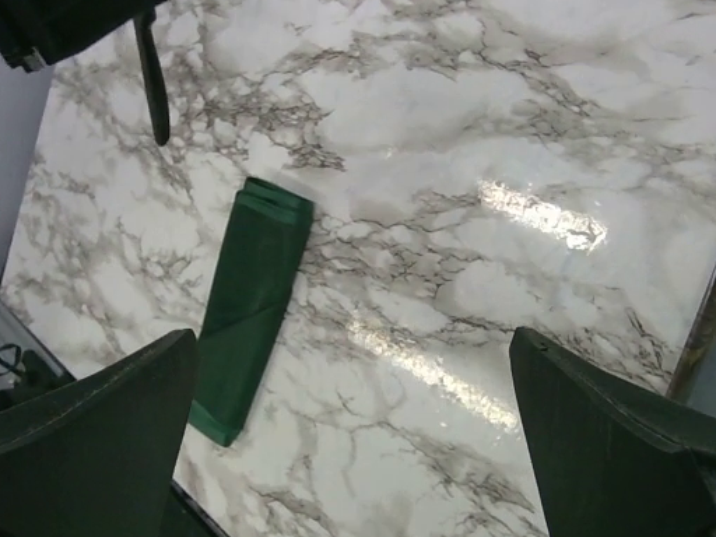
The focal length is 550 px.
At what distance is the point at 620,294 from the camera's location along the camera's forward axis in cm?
35.3

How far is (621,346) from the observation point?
0.35 meters

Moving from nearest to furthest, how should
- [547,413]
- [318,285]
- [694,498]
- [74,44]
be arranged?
[694,498] < [547,413] < [74,44] < [318,285]

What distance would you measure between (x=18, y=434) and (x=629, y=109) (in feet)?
1.25

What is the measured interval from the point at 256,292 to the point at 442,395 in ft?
0.65

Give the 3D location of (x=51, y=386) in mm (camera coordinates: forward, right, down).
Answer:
(737, -409, 157)

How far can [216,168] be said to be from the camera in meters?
0.58

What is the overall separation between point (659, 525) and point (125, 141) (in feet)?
2.33

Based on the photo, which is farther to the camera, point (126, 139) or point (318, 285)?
point (126, 139)

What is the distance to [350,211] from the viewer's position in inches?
18.87

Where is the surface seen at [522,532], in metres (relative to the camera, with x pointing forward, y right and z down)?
(0.382, 0.116, 0.186)

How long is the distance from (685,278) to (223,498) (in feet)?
1.52

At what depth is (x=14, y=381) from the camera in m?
0.78

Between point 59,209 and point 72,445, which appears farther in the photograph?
point 59,209

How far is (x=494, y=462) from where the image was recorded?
39.6 centimetres

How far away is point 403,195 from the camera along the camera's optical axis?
0.45 metres

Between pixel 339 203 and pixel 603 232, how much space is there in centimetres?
22.2

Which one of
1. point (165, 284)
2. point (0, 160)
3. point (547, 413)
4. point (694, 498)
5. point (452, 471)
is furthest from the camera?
point (0, 160)

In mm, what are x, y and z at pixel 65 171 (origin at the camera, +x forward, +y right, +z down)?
(755, -399, -132)

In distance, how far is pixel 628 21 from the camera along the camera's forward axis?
358mm

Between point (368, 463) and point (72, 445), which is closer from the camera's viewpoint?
point (72, 445)

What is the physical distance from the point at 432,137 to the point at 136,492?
37.3cm

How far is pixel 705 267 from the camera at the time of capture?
0.33m
